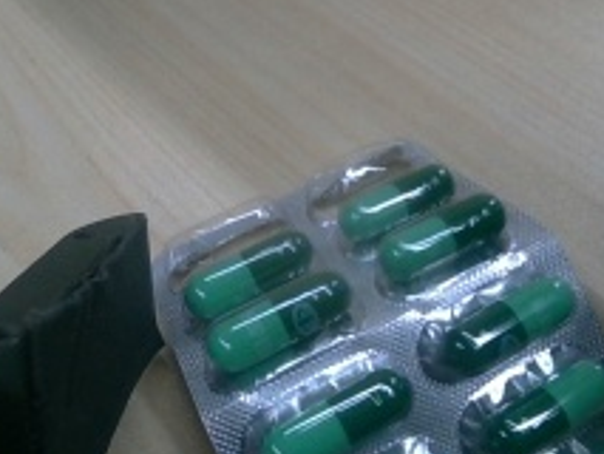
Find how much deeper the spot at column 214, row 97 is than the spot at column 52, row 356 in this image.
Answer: around 6.8 cm
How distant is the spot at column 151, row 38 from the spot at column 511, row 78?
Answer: around 8.2 cm
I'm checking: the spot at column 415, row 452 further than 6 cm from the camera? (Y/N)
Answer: Y
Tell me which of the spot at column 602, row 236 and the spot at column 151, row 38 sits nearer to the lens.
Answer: the spot at column 602, row 236
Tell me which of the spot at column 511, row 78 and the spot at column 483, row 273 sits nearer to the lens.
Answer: the spot at column 483, row 273
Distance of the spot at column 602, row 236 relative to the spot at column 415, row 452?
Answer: around 5.6 cm
